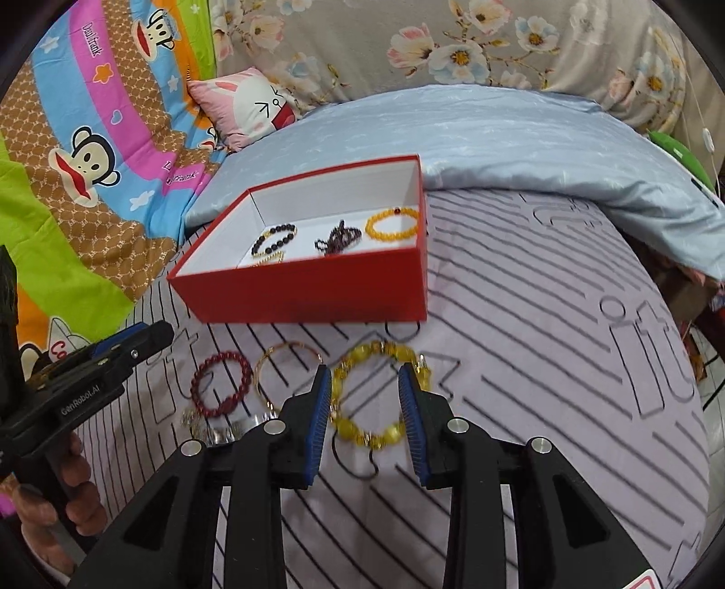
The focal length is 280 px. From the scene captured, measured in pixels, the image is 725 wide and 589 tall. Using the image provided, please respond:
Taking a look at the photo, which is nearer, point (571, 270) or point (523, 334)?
point (523, 334)

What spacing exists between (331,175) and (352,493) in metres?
0.317

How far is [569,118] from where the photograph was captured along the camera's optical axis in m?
0.496

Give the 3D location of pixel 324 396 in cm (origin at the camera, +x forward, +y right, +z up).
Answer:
(10.1, -1.5, -3.4)

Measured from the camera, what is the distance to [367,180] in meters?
0.307

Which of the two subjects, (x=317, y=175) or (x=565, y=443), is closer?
(x=565, y=443)

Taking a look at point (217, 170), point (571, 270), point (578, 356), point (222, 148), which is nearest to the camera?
point (578, 356)

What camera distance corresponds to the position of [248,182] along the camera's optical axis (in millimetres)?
444

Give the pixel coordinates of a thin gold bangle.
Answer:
(290, 345)

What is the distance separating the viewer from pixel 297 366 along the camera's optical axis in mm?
200

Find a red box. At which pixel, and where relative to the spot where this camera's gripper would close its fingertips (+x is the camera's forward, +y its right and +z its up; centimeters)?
[308, 295], offset (6.9, -4.1, 4.3)

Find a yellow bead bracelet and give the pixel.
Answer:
(363, 354)

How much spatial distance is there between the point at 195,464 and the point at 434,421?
2.83 inches

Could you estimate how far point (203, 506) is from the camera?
49 millimetres

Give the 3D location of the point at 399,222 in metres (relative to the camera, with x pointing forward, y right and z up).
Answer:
(0.300, 0.039, 0.091)

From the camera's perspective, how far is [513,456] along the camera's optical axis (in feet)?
0.217

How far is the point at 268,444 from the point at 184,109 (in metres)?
1.026

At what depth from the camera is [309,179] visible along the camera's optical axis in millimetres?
316

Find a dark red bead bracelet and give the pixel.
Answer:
(196, 385)

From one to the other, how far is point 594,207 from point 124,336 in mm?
505

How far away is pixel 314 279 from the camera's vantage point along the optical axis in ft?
0.606
